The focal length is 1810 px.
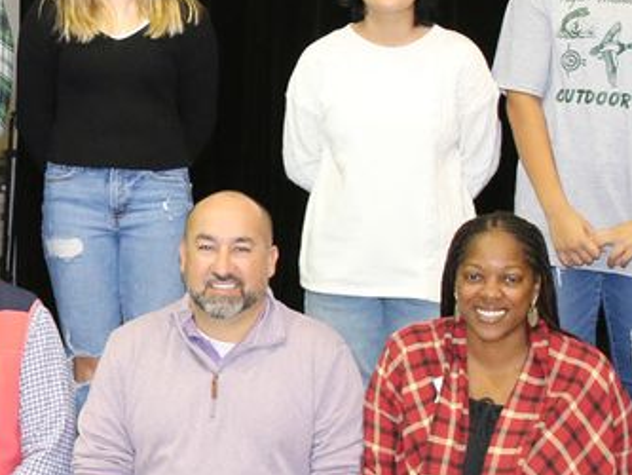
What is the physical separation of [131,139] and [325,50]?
16.4 inches

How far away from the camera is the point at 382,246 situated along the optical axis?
3490 millimetres

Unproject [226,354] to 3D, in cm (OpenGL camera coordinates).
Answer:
(-15, -20, -308)

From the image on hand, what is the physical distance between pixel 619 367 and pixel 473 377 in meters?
0.77

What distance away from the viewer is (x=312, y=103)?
356 centimetres

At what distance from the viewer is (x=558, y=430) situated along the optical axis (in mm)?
2911

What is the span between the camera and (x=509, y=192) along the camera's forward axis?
730 centimetres

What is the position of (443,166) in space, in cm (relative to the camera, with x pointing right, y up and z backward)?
(24, 14, -353)

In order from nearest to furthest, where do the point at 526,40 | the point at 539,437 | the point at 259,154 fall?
the point at 539,437 → the point at 526,40 → the point at 259,154

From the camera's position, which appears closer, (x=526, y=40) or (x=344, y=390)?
(x=344, y=390)

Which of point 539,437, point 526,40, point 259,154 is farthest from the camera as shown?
point 259,154

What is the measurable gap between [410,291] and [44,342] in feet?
2.44

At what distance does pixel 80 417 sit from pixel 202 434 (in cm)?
21

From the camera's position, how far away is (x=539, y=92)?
3672mm

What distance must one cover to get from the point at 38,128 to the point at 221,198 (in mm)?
749

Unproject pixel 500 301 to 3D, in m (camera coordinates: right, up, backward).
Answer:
(0.29, -0.10, -2.92)

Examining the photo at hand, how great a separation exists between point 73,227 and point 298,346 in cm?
71

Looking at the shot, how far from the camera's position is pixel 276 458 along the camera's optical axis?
3.03 meters

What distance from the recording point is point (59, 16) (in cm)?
363

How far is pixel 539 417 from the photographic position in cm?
292

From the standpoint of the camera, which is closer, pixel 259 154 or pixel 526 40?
pixel 526 40

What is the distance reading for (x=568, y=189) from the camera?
3657 millimetres
